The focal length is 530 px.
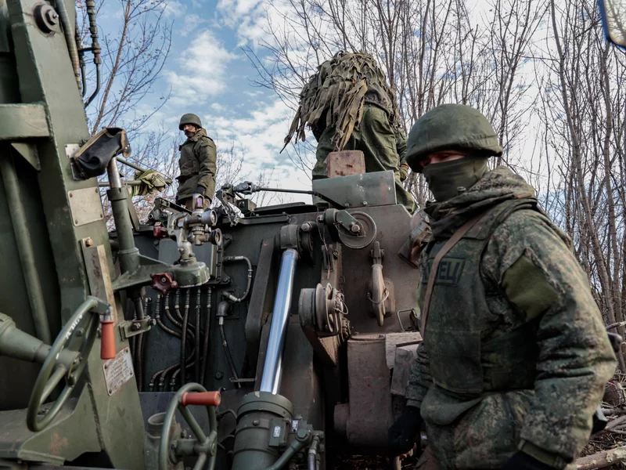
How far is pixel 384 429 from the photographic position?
3.10 m

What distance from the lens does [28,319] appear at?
234cm

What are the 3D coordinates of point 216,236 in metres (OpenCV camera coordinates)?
(-0.51, 0.01, 2.80)

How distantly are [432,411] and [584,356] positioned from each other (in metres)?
0.68

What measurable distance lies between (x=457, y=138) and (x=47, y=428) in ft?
6.66

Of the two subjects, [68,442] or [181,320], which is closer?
[68,442]

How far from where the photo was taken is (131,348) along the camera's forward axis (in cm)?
413

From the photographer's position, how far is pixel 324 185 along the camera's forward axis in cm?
418

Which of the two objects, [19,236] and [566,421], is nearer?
[566,421]

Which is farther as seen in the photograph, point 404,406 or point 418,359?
point 404,406

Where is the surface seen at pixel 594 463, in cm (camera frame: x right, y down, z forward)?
(198, 160, 372)

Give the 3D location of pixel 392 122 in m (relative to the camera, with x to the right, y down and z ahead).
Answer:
(0.90, -1.27, 6.00)

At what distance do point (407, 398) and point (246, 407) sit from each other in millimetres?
890

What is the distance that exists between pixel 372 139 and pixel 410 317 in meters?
2.46

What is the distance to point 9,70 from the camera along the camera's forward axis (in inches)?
89.4

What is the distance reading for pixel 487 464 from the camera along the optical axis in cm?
190

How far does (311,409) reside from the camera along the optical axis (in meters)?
3.19

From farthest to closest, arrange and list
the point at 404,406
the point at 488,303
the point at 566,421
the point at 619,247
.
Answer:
the point at 619,247
the point at 404,406
the point at 488,303
the point at 566,421

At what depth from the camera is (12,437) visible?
2078 mm

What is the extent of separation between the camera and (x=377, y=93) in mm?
5766

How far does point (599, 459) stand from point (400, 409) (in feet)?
5.68

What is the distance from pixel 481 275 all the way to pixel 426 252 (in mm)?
500

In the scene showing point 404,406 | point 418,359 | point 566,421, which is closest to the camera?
point 566,421
